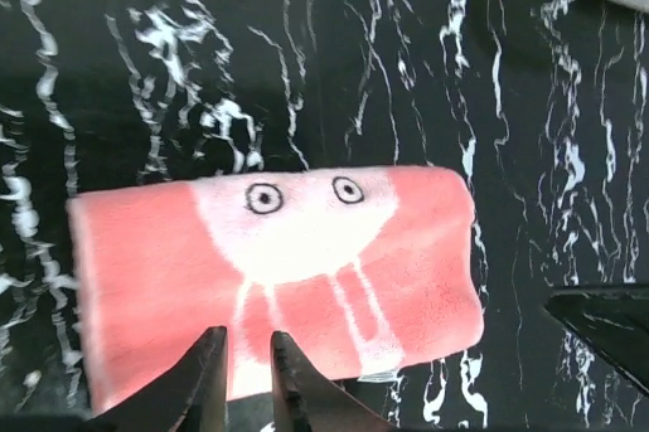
The gripper tips — how far from the plain pink underside?

104 mm

How much lateral travel brings the tool tip in line with the pink towel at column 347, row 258?

Right: 55 mm

gripper pushed 70 mm where it points... still short of the pink towel? Yes or no?

Yes

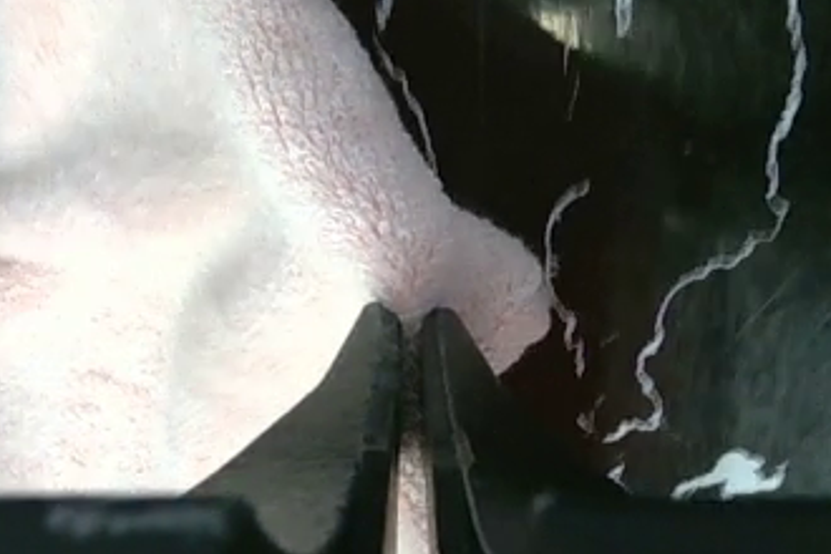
The gripper tips — how far from the towel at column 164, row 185?

88 mm

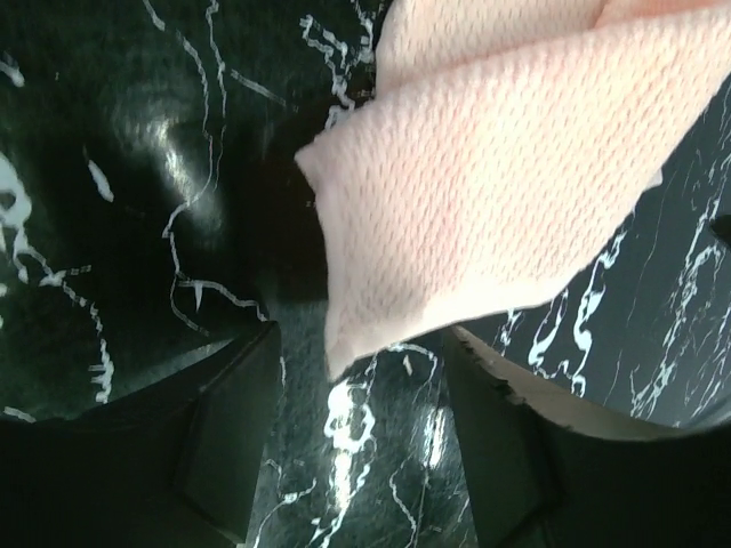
The gripper tips — how far from the pink towel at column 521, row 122?

88 mm

